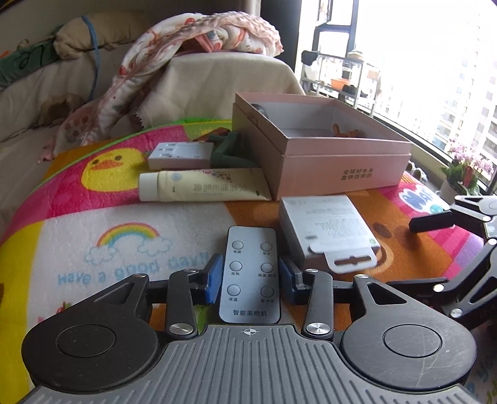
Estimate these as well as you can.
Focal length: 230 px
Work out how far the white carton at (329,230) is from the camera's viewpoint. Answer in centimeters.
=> Approx. 17.1 cm.
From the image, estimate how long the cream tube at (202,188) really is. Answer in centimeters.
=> Approx. 12.9 cm.
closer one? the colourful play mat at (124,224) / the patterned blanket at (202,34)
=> The colourful play mat.
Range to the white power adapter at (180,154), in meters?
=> Approx. 0.266 m.
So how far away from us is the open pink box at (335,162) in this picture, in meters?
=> Approx. 0.225 m.
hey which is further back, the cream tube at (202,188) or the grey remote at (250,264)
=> The cream tube.
